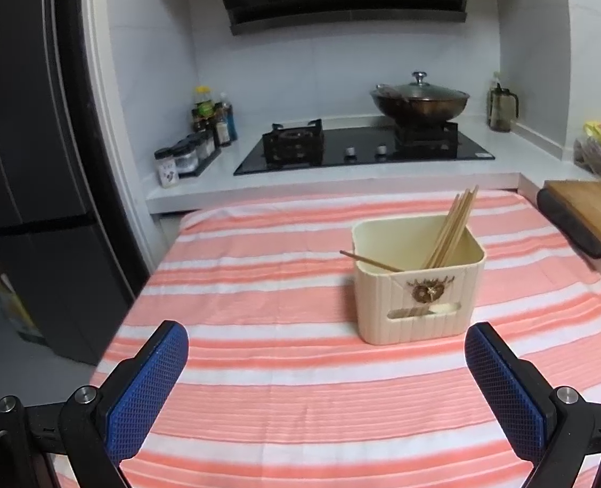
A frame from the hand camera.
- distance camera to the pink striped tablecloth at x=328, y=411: 0.350 m.
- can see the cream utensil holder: YES.
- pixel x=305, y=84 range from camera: 1.192 m.
